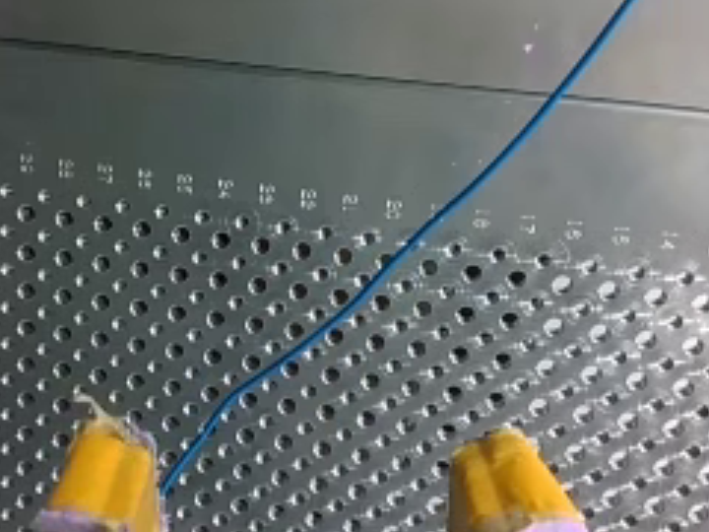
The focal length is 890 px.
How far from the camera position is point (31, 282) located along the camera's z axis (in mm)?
442

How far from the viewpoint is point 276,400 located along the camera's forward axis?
1.440 ft

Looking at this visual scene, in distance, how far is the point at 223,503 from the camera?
0.456 m

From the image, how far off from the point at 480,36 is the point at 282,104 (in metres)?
0.091

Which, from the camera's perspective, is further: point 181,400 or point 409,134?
point 181,400

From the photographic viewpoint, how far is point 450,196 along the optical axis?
407 mm

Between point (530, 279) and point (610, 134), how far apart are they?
70 millimetres

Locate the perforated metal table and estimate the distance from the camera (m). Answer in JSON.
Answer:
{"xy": [624, 432], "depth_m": 0.421}

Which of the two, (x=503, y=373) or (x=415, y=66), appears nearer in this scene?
(x=415, y=66)

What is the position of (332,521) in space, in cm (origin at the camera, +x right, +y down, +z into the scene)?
(-1.1, 13.1, 45.0)

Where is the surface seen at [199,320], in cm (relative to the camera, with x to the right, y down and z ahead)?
(-7.7, 2.7, 43.5)

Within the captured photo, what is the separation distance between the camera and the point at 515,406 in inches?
16.71

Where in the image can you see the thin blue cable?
[373, 285]

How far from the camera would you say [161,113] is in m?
0.415

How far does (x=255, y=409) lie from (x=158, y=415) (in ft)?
0.171

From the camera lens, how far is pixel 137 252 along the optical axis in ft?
1.414

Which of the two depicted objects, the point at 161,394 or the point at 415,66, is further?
the point at 161,394

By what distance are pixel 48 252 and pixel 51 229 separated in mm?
12

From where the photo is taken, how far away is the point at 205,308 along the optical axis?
1.421 feet
